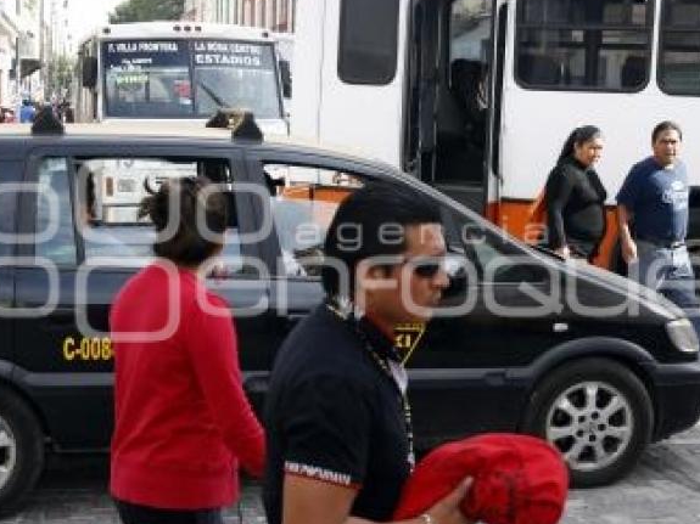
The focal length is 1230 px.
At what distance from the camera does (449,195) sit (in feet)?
31.8

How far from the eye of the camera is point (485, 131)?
9949mm

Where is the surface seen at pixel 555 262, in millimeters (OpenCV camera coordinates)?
(986, 0, 5896)

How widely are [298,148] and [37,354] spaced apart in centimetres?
147

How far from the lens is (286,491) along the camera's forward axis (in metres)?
2.18

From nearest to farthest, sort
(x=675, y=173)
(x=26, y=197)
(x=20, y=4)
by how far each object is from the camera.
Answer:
(x=26, y=197)
(x=675, y=173)
(x=20, y=4)

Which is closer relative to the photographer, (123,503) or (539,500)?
(539,500)

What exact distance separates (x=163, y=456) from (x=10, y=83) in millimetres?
58871

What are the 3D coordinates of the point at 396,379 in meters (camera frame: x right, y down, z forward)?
(0.09, 0.22, 2.28)

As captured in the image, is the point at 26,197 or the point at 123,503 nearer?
the point at 123,503

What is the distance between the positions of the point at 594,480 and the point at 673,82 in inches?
168

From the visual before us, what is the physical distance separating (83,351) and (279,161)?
3.97 feet

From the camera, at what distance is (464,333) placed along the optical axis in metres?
5.62

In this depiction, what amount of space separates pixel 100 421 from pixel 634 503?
2.50 meters

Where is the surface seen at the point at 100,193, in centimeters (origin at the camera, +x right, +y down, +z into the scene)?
(-111, -30, 543)

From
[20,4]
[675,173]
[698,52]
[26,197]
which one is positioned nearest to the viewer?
[26,197]

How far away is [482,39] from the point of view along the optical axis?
9.88 metres

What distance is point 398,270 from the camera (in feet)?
7.43

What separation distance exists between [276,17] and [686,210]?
148 ft

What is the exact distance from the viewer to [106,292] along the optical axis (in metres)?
5.22

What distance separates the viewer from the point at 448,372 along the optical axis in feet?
18.5

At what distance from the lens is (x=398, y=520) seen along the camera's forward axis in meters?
2.20

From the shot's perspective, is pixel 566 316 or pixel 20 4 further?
pixel 20 4
